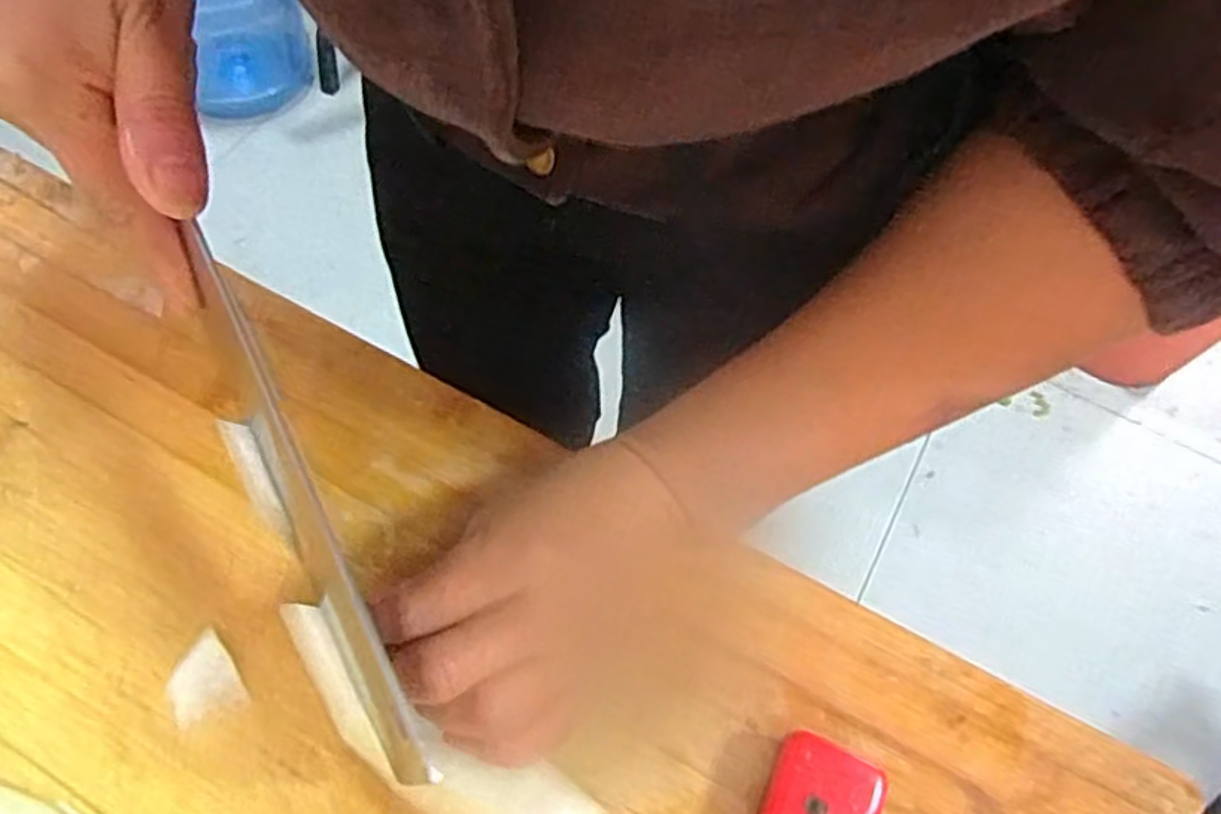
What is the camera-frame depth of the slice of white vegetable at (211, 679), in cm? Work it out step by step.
Edge pixels: (204, 630), (239, 709)
Real size across the view ≈ 2.9 cm
Apparent size = sqrt((239 - 204)^2 + (709 - 630)^2) = 86 px
Focal length ≈ 870 px
Depth = focal length * real size / apparent size = 870 * 2.9 / 86 = 29.3 cm
